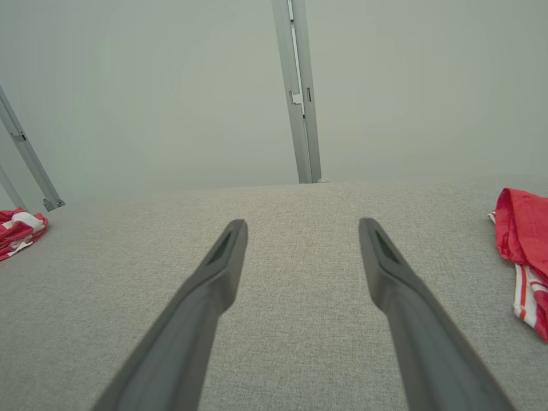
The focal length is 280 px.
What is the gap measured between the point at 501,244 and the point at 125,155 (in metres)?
1.042

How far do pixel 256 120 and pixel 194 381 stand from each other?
0.793 metres

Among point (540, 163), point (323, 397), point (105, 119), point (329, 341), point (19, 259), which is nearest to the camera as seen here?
point (323, 397)

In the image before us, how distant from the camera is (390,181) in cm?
46.6

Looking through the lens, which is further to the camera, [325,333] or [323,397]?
[325,333]

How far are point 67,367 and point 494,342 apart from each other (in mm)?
366

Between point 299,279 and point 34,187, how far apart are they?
125.7 centimetres

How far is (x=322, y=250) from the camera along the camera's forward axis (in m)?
0.325

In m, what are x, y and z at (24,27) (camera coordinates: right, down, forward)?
(-0.753, -0.539, 0.851)

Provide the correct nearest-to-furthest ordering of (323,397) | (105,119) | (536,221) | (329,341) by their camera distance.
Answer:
(323,397), (329,341), (536,221), (105,119)

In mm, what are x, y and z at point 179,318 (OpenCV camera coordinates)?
(-22, 27, 69)

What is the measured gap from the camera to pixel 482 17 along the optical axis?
0.567 m

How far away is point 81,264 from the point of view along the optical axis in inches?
15.80

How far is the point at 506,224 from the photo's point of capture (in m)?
0.285

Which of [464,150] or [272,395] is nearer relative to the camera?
[272,395]

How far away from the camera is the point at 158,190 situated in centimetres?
101.7

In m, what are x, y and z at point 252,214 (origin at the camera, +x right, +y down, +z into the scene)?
(-0.032, 0.014, 0.435)

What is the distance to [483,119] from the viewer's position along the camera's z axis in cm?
65.7

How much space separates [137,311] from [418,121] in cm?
72.9

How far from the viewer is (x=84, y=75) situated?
876 millimetres

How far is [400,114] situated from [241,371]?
0.700 meters

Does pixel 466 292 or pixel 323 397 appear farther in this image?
pixel 466 292

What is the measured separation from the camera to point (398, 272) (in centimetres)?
7.9
